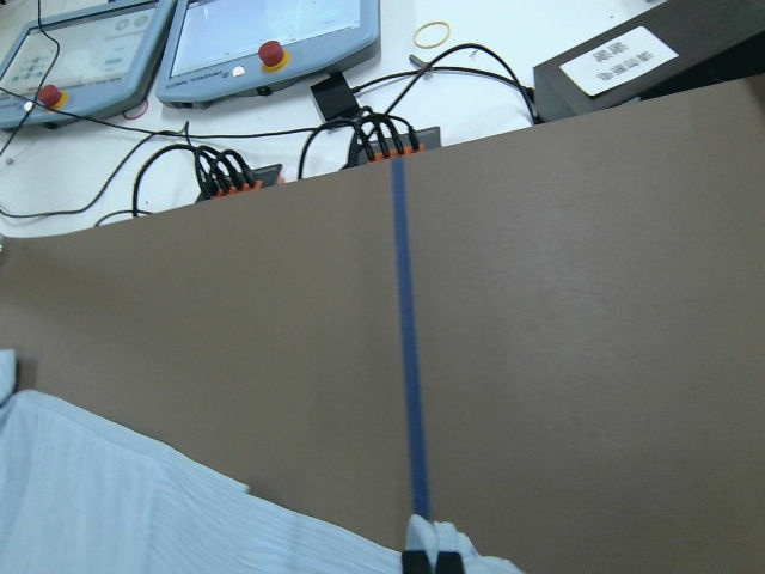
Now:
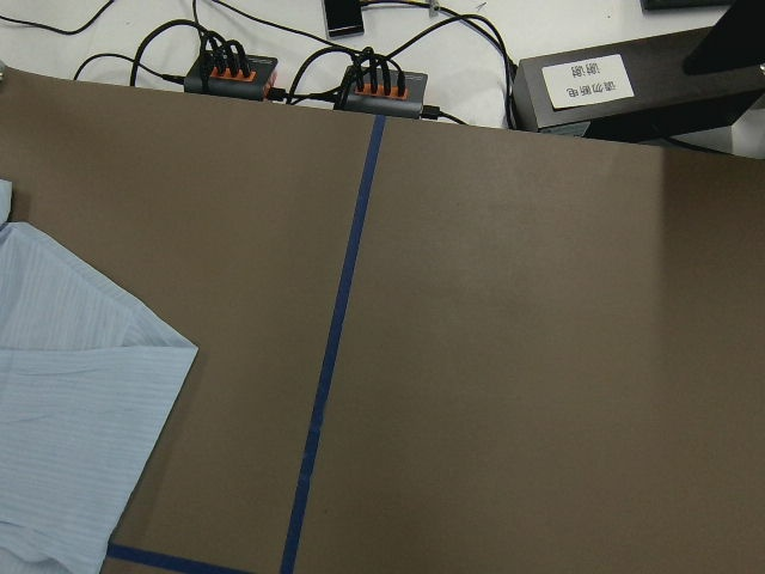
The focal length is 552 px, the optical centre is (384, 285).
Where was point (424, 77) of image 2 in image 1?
[437, 129]
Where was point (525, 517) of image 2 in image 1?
out of view
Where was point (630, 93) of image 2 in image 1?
[673, 55]
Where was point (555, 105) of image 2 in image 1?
[591, 94]
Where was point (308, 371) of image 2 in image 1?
[391, 474]
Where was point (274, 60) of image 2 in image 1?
[279, 166]
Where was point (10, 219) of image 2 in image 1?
[15, 391]
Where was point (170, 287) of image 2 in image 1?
[198, 417]
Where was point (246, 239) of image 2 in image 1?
[278, 334]
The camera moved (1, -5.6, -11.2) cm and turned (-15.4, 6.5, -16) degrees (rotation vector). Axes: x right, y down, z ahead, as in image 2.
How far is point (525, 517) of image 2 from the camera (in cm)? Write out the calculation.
Match in image 1: out of view, so can't triangulate
Depth by eye ≈ 41.2 cm
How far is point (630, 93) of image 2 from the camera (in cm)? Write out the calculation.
Match in image 1: (673, 55)
Lens distortion: small
With the camera's turn undone = (673, 55) rotated by (15.4, -6.5, 16) degrees = (707, -28)
Shift in y = -28 - 93 = -121 px
Pixels from centre = -28 - 285 = -313 px
Depth = (focal length · move down - pixels from centre · move ahead) / shift = (552 · (-5.6) - (-313) · (-11.2)) / (-121) = (-3091.2 - 3505.6) / (-121) = -6596.8 / (-121) = 54.5 cm
